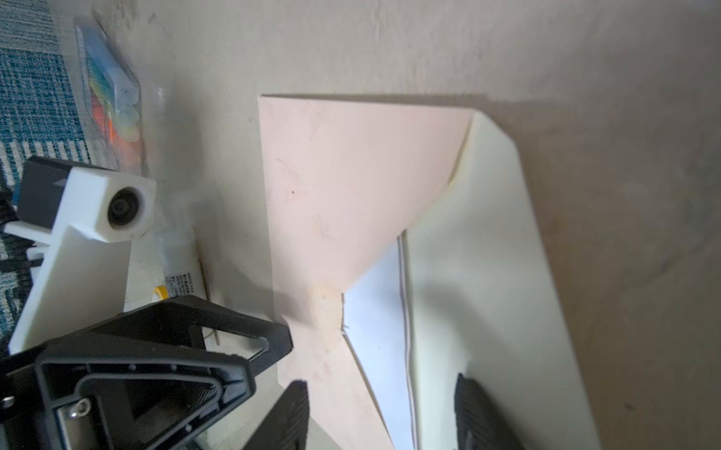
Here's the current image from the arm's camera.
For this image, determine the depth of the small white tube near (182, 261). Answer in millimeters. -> ~253 mm.
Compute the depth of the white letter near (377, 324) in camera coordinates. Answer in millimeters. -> ~126 mm.
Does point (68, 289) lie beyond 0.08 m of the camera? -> Yes.
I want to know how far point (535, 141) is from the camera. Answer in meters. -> ~0.074 m.
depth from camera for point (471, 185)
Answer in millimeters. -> ~87 mm.
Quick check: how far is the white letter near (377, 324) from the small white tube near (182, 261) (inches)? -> ~7.5 in.
